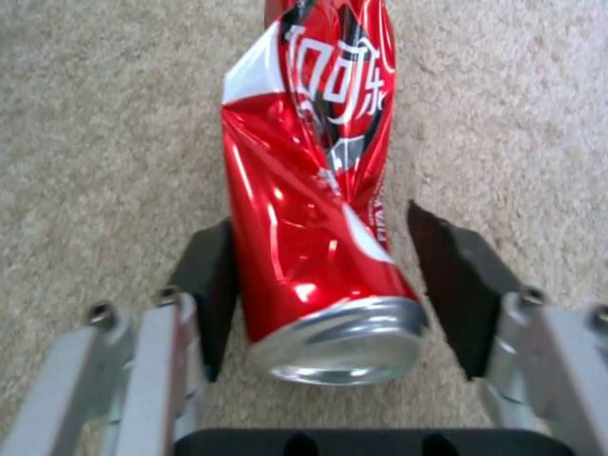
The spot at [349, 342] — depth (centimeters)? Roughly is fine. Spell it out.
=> nine centimetres
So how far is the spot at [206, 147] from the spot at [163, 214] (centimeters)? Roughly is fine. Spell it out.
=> three centimetres
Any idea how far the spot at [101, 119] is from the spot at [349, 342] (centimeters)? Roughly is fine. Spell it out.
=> fifteen centimetres
